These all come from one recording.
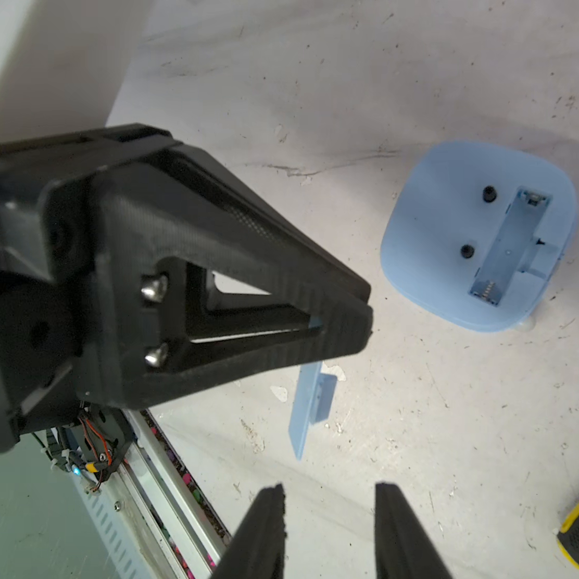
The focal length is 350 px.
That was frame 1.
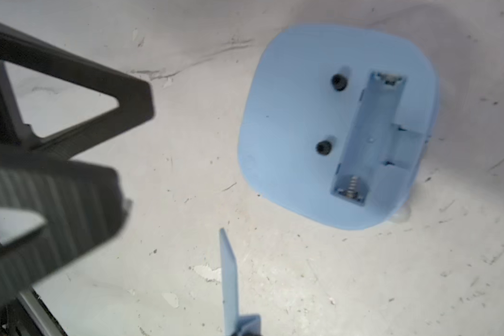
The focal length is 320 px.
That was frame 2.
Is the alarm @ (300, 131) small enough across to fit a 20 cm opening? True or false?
true
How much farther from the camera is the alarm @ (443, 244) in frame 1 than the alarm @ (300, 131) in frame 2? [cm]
3.4
